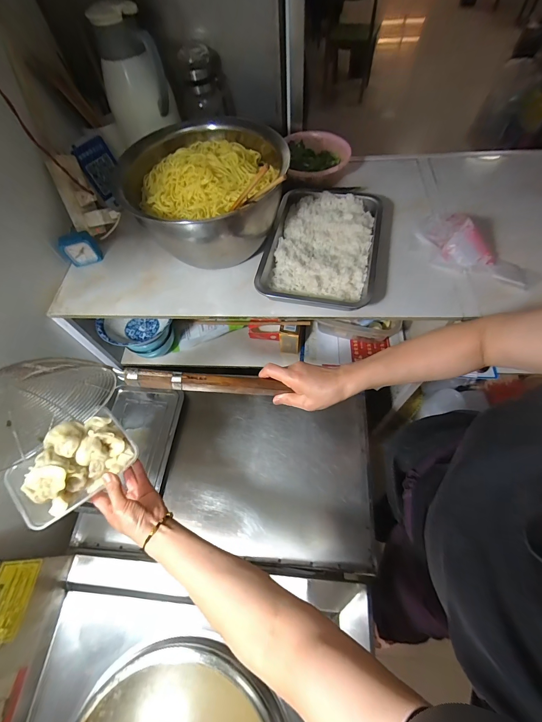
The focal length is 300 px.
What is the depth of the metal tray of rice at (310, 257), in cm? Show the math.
Edges: (264, 250), (378, 249)
Real size ≈ 23.0 cm
Size in the image = √((378 − 264)² + (250 − 249)²) = 114 px
Distance = focal length × real size ÷ size in the image = 300 × 23.0 ÷ 114 = 60.5 cm
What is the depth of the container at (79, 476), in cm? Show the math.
Edges: (15, 506), (120, 426)
Real size ≈ 19.5 cm
Size in the image = √((120 − 15)² + (506 − 426)²) = 132 px
Distance = focal length × real size ÷ size in the image = 300 × 19.5 ÷ 132 = 44.3 cm
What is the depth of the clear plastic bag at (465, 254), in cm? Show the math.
Edges: (447, 215), (522, 288)
Real size ≈ 19.4 cm
Size in the image = √((522 − 447)² + (288 − 215)²) = 105 px
Distance = focal length × real size ÷ size in the image = 300 × 19.4 ÷ 105 = 55.4 cm
